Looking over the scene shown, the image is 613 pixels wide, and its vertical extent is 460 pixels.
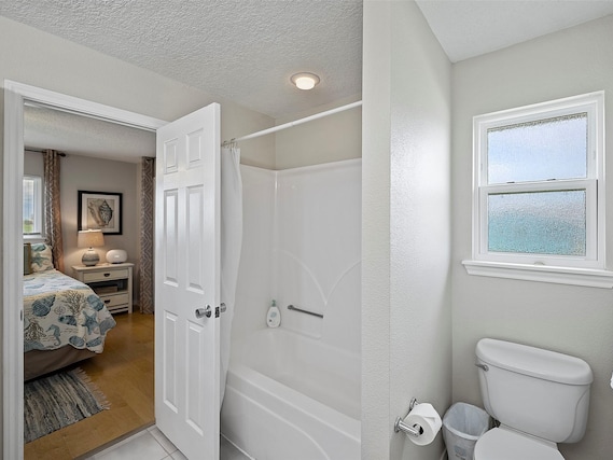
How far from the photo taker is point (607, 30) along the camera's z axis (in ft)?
5.04

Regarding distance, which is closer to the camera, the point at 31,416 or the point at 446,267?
the point at 446,267

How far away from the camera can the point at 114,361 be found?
3.27m

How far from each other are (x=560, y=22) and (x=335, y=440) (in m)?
2.29

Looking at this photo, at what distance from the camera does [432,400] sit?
1.66 meters

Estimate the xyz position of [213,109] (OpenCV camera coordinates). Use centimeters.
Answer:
(-52, -67, 182)

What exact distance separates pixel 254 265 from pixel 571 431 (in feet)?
7.10

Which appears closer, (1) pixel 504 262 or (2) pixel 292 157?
(1) pixel 504 262

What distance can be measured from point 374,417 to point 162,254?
5.46ft

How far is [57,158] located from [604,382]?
6.12m

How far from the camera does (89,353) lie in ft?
10.4

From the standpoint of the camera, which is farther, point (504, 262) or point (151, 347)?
point (151, 347)

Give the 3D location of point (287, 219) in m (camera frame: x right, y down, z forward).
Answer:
(-0.17, -0.09, 2.81)

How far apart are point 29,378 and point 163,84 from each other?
274 centimetres

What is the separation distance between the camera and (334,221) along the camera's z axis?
8.16ft

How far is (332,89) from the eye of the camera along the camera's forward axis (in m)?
2.34

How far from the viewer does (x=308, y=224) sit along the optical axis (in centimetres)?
265

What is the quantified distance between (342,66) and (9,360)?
2.37 meters

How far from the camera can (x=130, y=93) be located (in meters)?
2.01

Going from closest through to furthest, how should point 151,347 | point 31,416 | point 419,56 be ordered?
point 419,56, point 31,416, point 151,347

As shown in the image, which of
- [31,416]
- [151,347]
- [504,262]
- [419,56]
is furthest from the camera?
[151,347]

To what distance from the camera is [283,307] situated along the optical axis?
9.28 ft

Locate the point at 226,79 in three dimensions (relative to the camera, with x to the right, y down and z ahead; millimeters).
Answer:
(-537, -1019, 2196)
